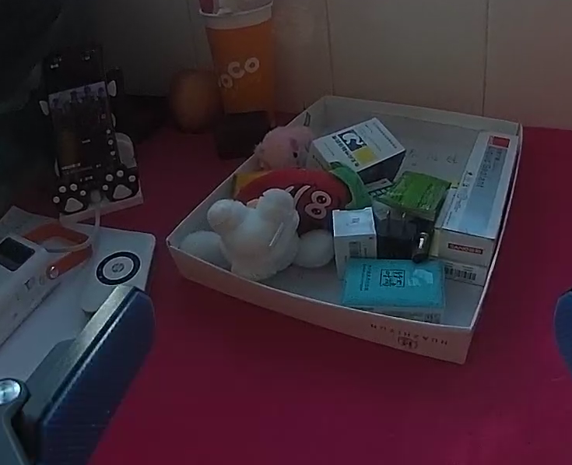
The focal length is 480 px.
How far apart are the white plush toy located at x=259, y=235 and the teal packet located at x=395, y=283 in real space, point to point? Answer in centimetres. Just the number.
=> 10.4
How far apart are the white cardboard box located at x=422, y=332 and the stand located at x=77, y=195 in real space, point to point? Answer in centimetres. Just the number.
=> 37.9
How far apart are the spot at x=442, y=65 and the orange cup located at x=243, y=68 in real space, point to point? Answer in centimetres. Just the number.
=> 24.3
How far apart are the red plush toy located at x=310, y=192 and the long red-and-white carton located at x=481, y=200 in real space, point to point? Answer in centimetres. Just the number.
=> 14.0
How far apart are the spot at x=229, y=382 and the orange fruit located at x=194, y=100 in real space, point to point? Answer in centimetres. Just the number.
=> 38.2
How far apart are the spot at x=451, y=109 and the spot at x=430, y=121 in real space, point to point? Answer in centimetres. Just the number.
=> 6.6
